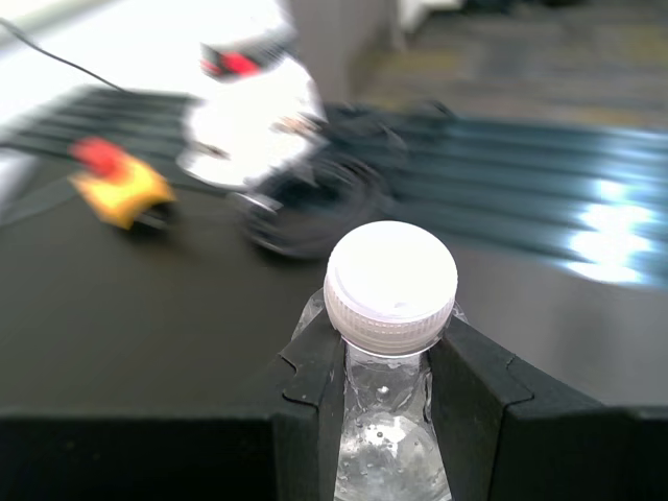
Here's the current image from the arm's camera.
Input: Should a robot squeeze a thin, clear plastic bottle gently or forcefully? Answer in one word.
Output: Gently
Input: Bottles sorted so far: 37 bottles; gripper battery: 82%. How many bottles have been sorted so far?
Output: 37 bottles
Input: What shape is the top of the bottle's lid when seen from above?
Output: It is round.
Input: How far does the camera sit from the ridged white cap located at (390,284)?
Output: 0.083 metres
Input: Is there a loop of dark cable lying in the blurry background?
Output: Yes, a coiled dark cable lies in the background.
